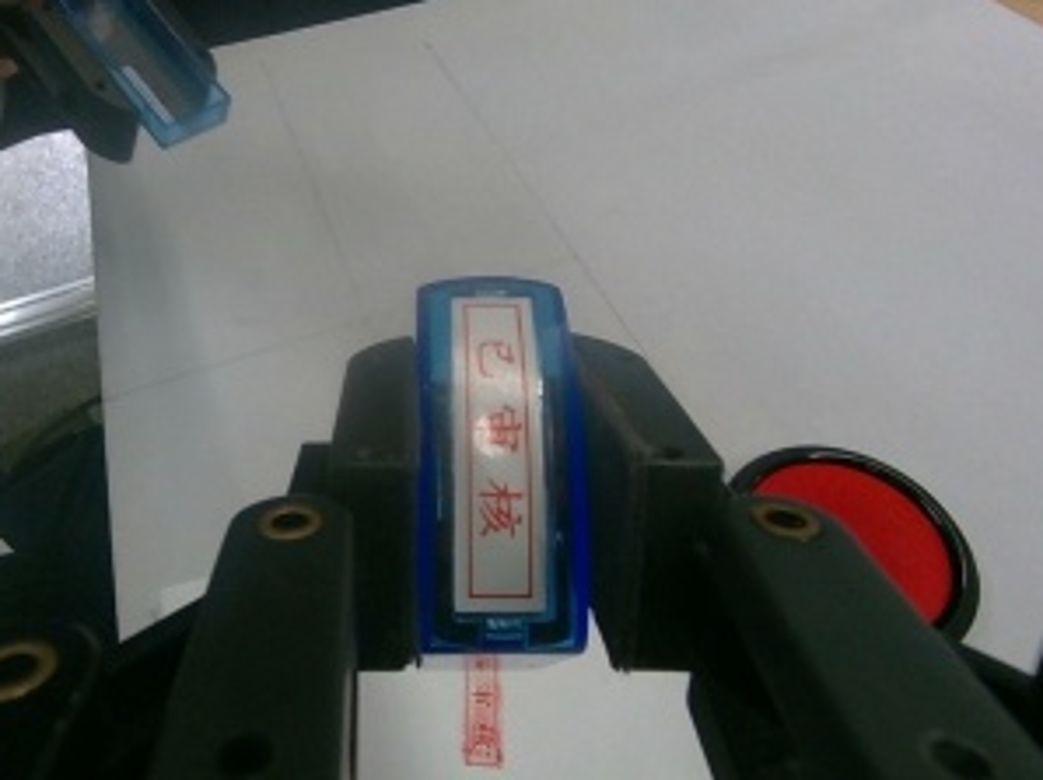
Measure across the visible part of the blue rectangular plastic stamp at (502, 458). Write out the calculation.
Actual size ≈ 4.6 cm
Edge pixels: (500, 281), (505, 648)
Size in the image = √((505 − 500)² + (648 − 281)²) = 367 px
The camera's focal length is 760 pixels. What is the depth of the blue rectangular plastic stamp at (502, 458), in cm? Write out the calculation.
Distance from the camera = focal length × actual size / size in the image = 760 × 4.6 / 367 = 9.5 cm
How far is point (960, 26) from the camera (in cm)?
40.7
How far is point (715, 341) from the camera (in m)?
0.286
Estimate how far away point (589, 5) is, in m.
0.454
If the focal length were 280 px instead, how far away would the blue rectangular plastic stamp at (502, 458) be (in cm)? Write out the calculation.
Distance from the camera = focal length × actual size / size in the image = 280 × 4.6 / 367 = 3.5 cm
